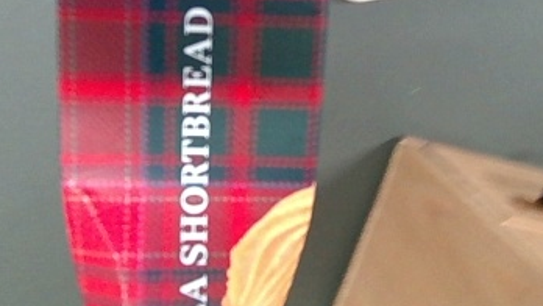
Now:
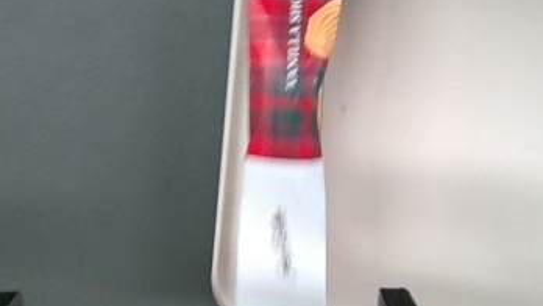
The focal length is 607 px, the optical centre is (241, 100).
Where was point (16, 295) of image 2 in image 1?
on the gripper
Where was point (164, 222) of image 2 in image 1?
out of view
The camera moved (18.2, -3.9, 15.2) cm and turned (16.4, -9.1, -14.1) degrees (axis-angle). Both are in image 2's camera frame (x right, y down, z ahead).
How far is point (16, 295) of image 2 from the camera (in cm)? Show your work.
In image 1: it moves with the camera, so can't triangulate
Estimated depth: about 14.4 cm
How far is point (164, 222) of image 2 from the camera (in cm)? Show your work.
In image 1: out of view, so can't triangulate
Estimated depth: about 36.7 cm
